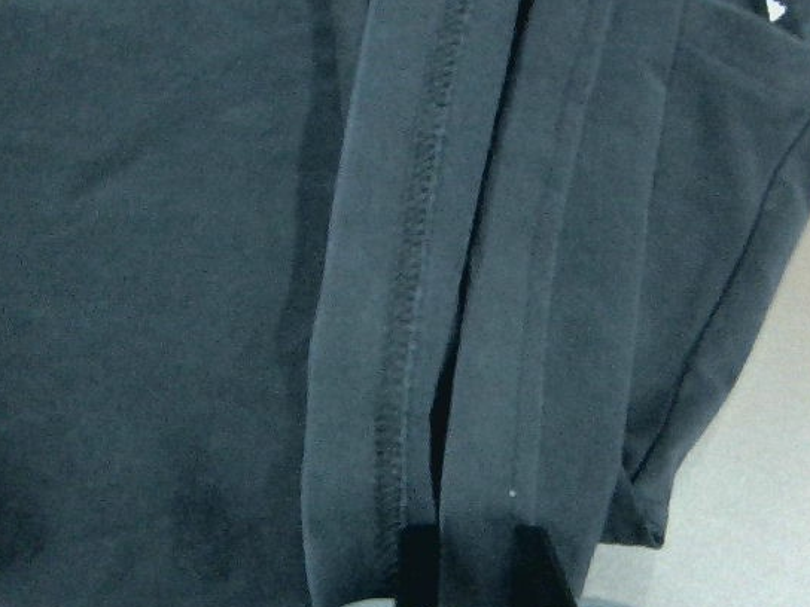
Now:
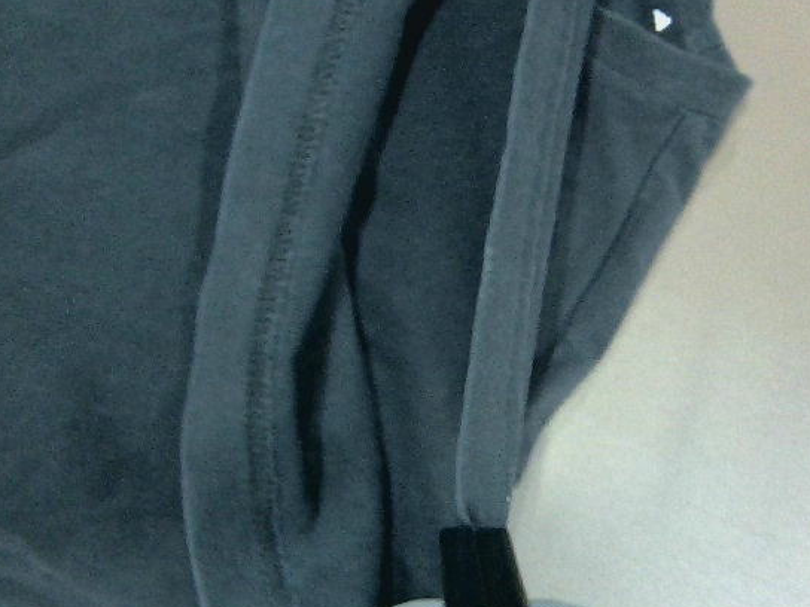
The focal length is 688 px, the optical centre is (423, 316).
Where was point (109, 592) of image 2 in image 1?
out of view
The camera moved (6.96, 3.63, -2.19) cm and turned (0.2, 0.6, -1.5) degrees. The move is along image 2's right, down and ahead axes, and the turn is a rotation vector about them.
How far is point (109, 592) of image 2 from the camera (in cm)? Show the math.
Match in image 1: out of view, so can't triangulate
Depth by eye ≈ 18.4 cm
